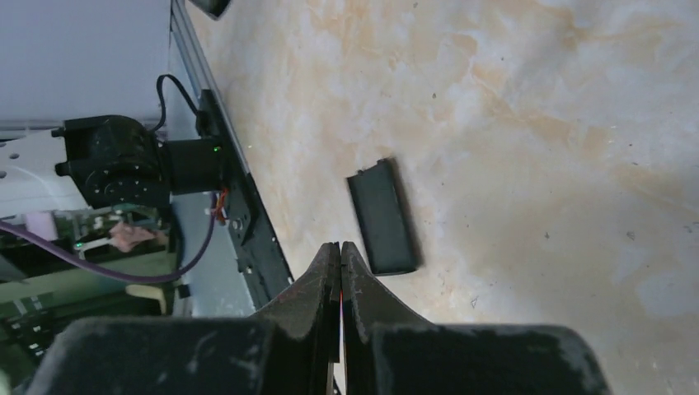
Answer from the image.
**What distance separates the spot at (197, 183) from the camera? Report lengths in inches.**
About 15.5 inches.

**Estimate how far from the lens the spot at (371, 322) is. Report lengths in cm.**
About 7.1 centimetres.

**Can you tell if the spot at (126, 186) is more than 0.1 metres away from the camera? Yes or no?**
Yes.

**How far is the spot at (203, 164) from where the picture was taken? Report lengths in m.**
About 0.392 metres.

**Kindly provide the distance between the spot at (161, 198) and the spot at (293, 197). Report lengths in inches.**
About 6.5 inches.

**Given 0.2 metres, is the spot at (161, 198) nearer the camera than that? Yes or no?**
No.

